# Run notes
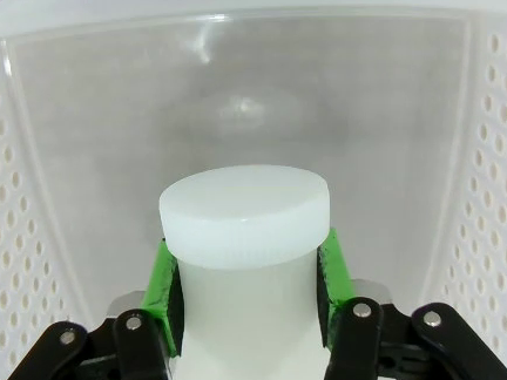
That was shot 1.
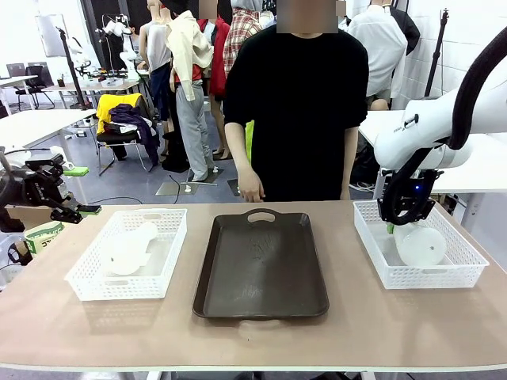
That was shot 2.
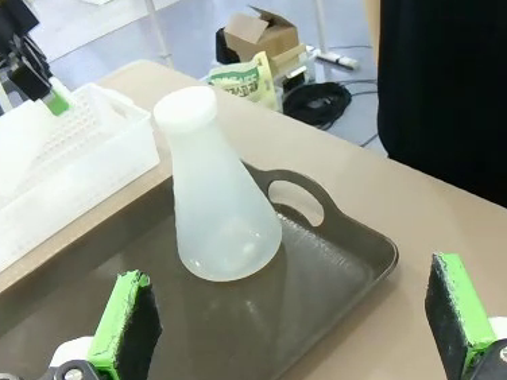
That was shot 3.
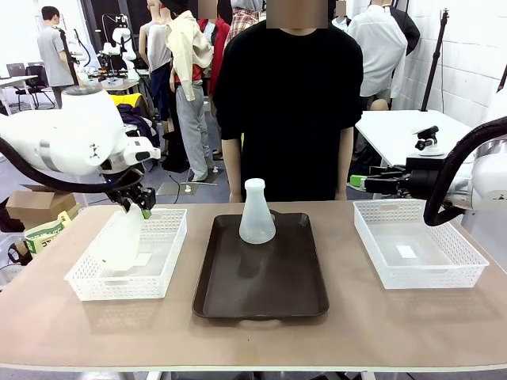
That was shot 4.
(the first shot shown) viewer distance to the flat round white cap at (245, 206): 4.9 inches.
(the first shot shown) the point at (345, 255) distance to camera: 7.6 inches.
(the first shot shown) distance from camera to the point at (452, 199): 7.0 inches.
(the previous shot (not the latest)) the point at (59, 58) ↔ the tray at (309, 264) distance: 156.8 inches.
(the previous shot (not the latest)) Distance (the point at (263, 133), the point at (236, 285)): 9.9 inches.
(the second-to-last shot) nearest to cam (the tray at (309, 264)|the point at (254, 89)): The tray at (309, 264).
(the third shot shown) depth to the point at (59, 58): 151.7 inches.
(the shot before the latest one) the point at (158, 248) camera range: 20.1 inches.
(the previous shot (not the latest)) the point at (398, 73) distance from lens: 21.0 inches.
